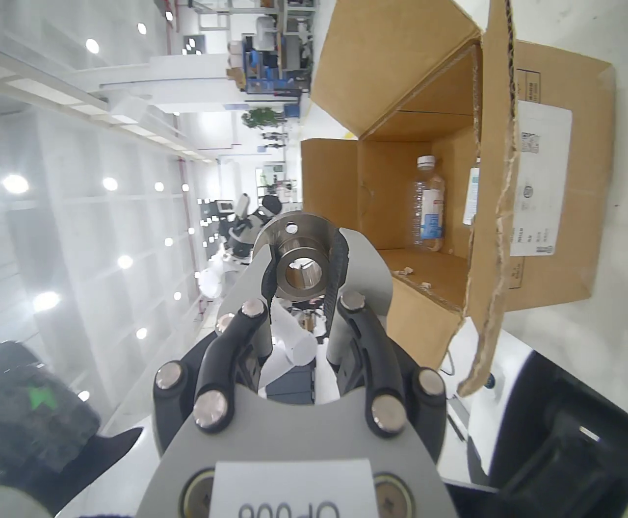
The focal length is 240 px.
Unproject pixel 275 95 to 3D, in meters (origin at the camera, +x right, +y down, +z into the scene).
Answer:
(-0.701, -3.474, 5.225)

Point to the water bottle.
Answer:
(429,207)

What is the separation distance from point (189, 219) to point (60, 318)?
14.452 ft

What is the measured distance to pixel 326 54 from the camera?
29.7cm

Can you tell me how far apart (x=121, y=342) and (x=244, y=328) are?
6.306m

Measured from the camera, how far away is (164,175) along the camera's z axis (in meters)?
6.458

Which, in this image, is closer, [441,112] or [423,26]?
[423,26]

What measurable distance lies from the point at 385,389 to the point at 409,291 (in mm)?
242

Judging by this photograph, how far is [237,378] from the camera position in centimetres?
6.9

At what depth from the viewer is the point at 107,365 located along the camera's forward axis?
14.327 ft

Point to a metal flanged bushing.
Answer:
(300, 263)

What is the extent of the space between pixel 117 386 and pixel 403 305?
6.379m

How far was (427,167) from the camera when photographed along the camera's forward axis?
44.6cm

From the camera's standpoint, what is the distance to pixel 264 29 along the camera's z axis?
425.5 cm

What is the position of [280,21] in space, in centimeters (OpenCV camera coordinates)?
(-44.3, -400.5, 391.5)

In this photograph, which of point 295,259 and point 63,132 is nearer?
point 295,259

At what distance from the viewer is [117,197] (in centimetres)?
493.9

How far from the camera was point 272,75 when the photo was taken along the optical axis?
15.884 ft

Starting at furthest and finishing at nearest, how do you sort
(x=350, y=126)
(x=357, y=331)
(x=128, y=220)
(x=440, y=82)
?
1. (x=128, y=220)
2. (x=350, y=126)
3. (x=440, y=82)
4. (x=357, y=331)

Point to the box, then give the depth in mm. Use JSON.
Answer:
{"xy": [540, 196], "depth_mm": 189}
